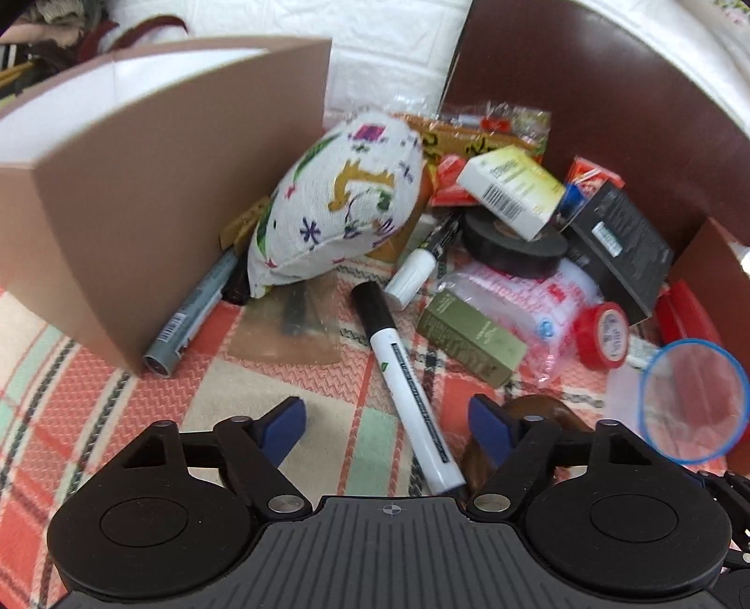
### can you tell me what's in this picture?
a black gripper reaches over a plaid cloth cluttered with markers, small boxes, rolls of tape, plastic packets and a patterned fabric item, with a big brown box on the left.

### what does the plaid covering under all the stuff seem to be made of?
woven fabric

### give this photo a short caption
a robot gripper over a jumble of small items on a plaid cloth.

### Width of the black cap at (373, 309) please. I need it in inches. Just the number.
0.7

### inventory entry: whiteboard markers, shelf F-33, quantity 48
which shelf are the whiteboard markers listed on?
they're listed on shelf F-33.

